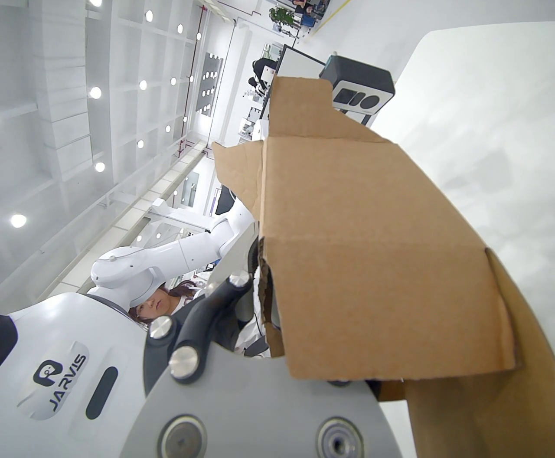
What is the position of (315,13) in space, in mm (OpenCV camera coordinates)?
(830, -4054, 3890)

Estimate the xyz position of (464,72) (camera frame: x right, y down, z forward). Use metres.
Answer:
(0.299, -0.226, 0.293)

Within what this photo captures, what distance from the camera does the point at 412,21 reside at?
1364mm

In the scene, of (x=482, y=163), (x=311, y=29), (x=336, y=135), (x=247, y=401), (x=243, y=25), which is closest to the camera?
(x=247, y=401)

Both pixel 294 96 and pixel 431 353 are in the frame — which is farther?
pixel 294 96

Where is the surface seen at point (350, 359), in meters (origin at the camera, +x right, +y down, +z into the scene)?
(0.019, 0.036, 0.050)

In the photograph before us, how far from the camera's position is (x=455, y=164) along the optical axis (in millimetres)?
282

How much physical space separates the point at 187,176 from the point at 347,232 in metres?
6.897

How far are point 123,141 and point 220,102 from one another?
302.0 cm

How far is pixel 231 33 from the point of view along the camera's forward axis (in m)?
5.547

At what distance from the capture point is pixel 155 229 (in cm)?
523.5

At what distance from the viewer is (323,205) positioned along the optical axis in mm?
75

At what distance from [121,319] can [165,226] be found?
565.2 centimetres

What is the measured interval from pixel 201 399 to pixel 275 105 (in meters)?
0.138

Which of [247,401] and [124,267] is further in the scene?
[124,267]

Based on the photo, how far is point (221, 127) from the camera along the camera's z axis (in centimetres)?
652.4

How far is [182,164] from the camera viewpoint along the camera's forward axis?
640.4cm

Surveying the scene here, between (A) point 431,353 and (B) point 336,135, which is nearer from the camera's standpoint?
(A) point 431,353

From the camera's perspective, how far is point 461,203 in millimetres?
261

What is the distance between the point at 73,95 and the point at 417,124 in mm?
5396

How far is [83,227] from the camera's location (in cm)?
419.9

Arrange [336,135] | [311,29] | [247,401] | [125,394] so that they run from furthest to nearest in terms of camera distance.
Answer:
1. [311,29]
2. [125,394]
3. [336,135]
4. [247,401]

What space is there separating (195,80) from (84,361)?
760.9 centimetres
